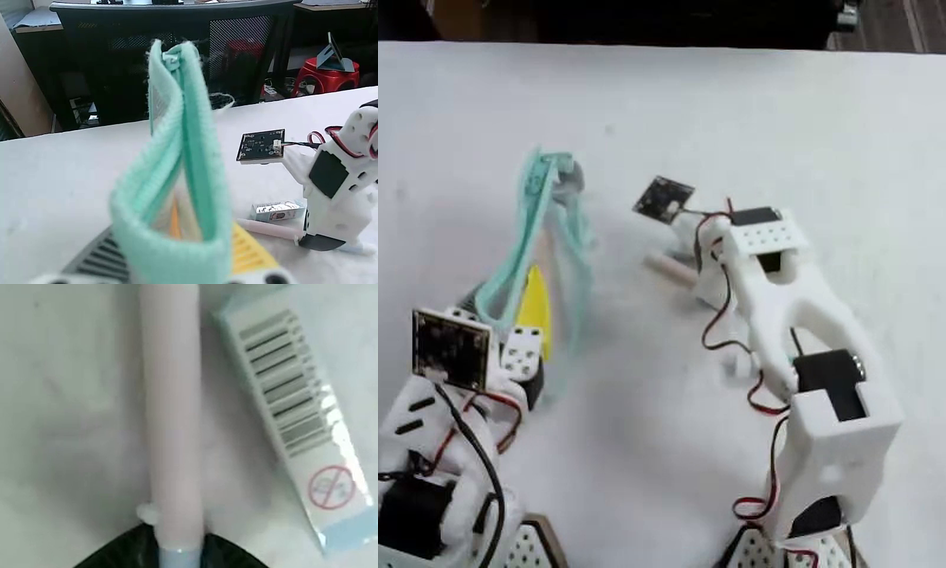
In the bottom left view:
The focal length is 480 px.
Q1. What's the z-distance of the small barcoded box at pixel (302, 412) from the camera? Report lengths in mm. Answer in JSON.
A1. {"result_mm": 98}

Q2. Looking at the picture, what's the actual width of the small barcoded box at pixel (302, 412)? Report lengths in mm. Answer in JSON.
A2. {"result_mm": 15}

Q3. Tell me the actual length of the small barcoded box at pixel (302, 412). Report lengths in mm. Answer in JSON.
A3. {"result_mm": 61}

